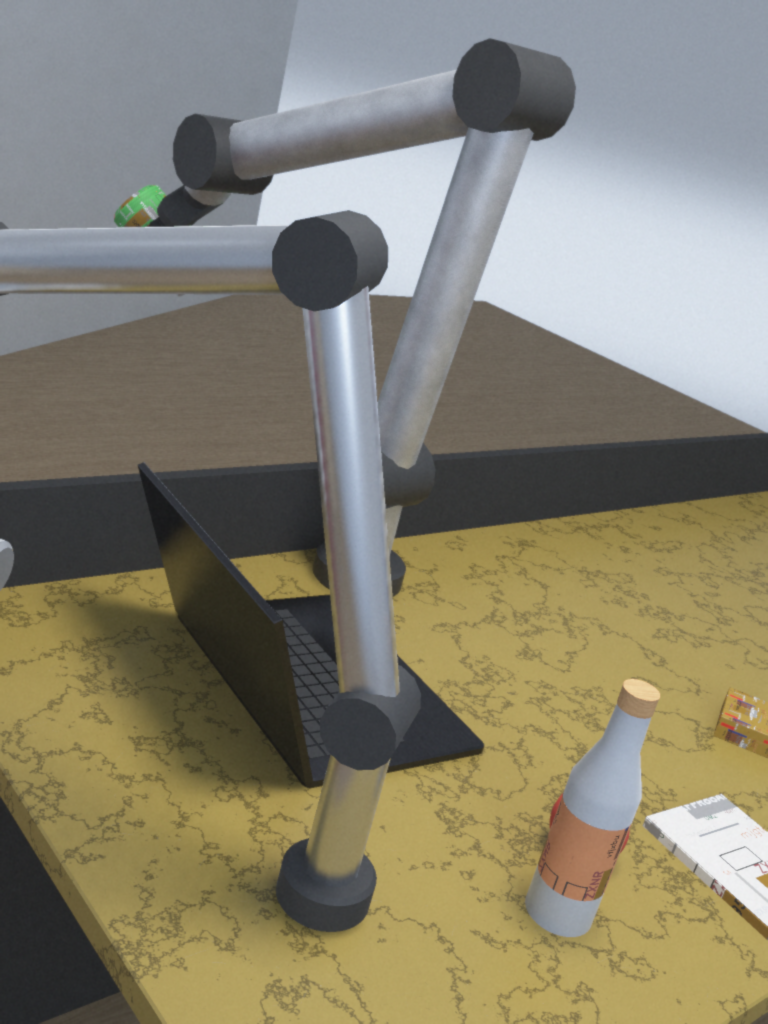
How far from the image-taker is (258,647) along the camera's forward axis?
100.1 centimetres

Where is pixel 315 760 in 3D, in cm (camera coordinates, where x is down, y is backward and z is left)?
(23.8, -106.7, 6.6)

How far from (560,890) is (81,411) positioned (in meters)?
3.20

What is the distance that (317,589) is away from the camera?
141.4 cm

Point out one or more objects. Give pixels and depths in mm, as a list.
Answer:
- laptop [263, 654]: 995 mm

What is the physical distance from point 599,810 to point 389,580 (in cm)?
26.8

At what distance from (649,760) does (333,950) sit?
1.615ft

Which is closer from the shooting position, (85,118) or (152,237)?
(152,237)

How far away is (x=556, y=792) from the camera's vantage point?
3.711ft

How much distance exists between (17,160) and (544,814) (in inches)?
136.57

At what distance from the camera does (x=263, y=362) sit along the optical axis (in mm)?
4842

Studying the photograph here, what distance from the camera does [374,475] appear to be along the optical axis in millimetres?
775

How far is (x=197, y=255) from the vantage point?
75.0 centimetres

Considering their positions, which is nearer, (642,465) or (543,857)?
(543,857)

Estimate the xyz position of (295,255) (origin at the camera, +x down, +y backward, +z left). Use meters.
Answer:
(-0.166, -0.718, 0.057)

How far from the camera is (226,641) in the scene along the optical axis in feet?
3.62

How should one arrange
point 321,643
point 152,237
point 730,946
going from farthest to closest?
point 321,643, point 730,946, point 152,237

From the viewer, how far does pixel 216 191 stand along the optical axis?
143.7cm
